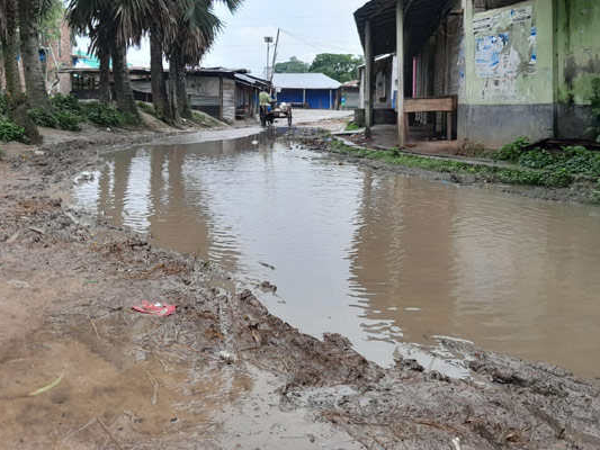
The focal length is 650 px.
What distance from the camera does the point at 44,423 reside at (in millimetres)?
2430

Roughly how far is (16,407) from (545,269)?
4001mm

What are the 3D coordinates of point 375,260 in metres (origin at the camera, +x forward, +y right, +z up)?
(5.40, 0.62, -0.29)

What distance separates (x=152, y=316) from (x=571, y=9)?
9.77 meters

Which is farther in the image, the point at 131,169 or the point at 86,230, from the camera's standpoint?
the point at 131,169

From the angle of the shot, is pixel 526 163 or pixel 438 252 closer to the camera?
pixel 438 252

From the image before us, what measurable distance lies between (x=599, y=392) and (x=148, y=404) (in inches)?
79.4

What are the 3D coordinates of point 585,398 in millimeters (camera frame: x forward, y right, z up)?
(2878, 1263, -768)

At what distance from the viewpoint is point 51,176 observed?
9.73m

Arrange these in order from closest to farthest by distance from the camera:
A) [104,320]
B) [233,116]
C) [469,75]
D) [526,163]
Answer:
1. [104,320]
2. [526,163]
3. [469,75]
4. [233,116]

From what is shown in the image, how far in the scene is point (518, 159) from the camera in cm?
1071

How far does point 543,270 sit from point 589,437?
271cm

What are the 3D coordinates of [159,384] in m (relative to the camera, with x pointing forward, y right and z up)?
(2.82, -0.61, -0.69)

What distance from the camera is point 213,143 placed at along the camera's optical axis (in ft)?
63.1

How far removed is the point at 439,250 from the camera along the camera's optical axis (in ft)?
18.8

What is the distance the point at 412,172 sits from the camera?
1100 centimetres

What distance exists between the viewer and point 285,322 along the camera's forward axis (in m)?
3.84

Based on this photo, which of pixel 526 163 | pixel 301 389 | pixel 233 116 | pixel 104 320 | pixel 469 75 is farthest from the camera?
pixel 233 116

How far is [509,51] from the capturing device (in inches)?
462

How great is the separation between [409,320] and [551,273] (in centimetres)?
162

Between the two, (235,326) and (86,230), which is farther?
(86,230)

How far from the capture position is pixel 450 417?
259 centimetres

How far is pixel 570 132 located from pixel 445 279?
23.8 feet
